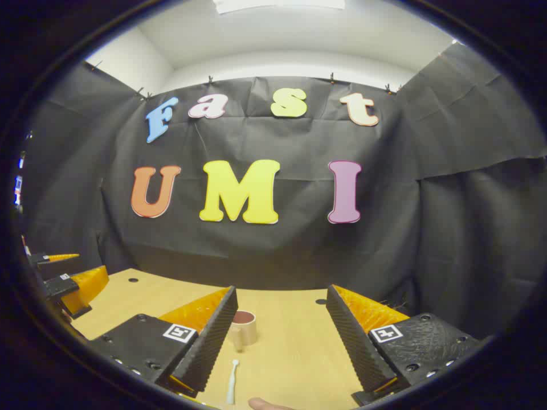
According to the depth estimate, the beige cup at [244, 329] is 32.3 centimeters from the camera.
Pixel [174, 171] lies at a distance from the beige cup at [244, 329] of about 83.4 centimeters.
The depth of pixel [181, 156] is 82.8 centimeters.
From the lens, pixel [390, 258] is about 69.0 centimeters away.
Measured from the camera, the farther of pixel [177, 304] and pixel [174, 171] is pixel [174, 171].
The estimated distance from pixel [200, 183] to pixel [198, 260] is 39.9 centimeters.
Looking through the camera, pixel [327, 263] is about 75.0 centimeters away.
